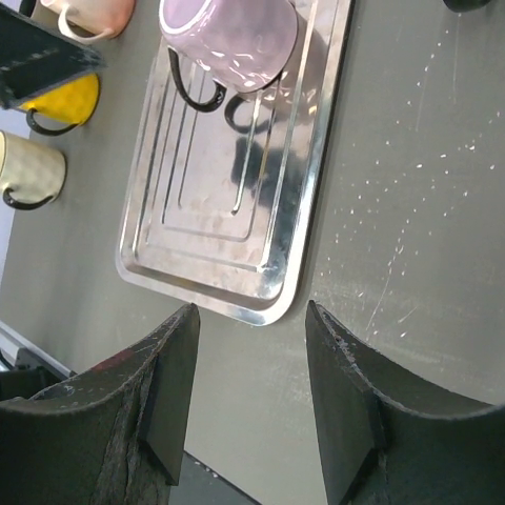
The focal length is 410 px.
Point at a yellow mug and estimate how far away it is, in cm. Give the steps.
Position in the image: (69, 104)
Endpoints: (28, 125), (98, 93)
Apparent span = √((98 - 28)² + (125 - 93)²) = 77 px
True span ≈ 10.2 cm
Depth = focal length · true span / apparent span = 410 · 10.2 / 77 = 54.3 cm
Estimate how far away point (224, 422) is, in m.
0.355
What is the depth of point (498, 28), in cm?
25.3
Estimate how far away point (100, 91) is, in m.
0.577
